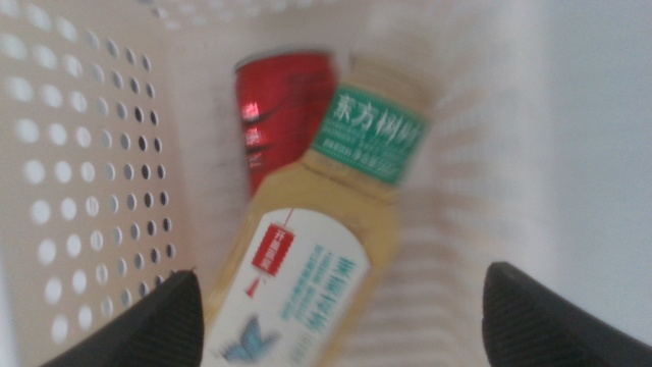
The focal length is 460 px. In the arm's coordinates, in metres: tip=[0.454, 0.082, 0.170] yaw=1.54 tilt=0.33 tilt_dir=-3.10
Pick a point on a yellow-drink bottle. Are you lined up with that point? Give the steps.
Yellow-drink bottle: at (317, 254)
Where the gripper would land: (341, 254)
Offset right in the picture ≈ -0.010 m
Offset up in the picture ≈ 0.001 m
Picture right, in the arm's axes = (cos(yaw), sin(yaw)) = (cos(1.54), sin(1.54)) = (0.031, 1.000)
Picture up, in the arm's axes = (-sin(yaw), cos(yaw)) = (-1.000, 0.031)
Move = offset right * picture right + offset up * picture up = -0.010 * (0.031, 1.000) + 0.001 * (-1.000, 0.031) = (-0.001, -0.010) m
Target = tip + move = (0.454, 0.082) + (-0.001, -0.010) = (0.453, 0.072) m
Distance to move = sqrt((-0.001)^2 + (-0.010)^2) = 0.010 m
Lined up (within 0.02 m)? 0.010 < 0.02, so yes
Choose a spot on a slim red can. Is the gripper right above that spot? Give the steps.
Slim red can: at (275, 112)
Where the gripper would land: (341, 254)
Offset right in the picture ≈ -0.032 m
Offset up in the picture ≈ 0.065 m
Picture right, in the arm's axes = (cos(yaw), sin(yaw)) = (cos(1.54), sin(1.54)) = (0.031, 1.000)
Picture up, in the arm's axes = (-sin(yaw), cos(yaw)) = (-1.000, 0.031)
Move = offset right * picture right + offset up * picture up = -0.032 * (0.031, 1.000) + 0.065 * (-1.000, 0.031) = (-0.066, -0.030) m
Target = tip + move = (0.454, 0.082) + (-0.066, -0.030) = (0.388, 0.052) m
Distance to move = sqrt((-0.066)^2 + (-0.030)^2) = 0.072 m
Lined up (within 0.02 m)? 0.072 >= 0.02, so no
